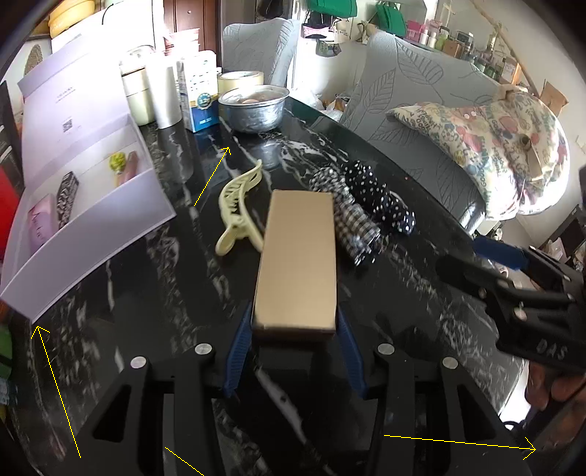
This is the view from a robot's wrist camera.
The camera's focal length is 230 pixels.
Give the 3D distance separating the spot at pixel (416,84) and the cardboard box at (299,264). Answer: Around 19.1 inches, point to point.
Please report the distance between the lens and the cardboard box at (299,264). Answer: About 4.8 inches.
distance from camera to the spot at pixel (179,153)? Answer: Its depth is about 10.0 inches.
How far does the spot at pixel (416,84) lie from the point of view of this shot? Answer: Maybe 12.9 inches.
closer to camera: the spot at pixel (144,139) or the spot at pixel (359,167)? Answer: The spot at pixel (359,167), by the look of it.
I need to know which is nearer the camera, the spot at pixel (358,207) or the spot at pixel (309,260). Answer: It looks like the spot at pixel (309,260) is nearer.
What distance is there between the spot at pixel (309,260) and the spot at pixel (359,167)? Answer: Looks like 5.4 inches.
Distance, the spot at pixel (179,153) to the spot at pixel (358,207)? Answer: They're about 9.4 inches apart.
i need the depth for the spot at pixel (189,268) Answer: Around 6.5 inches.
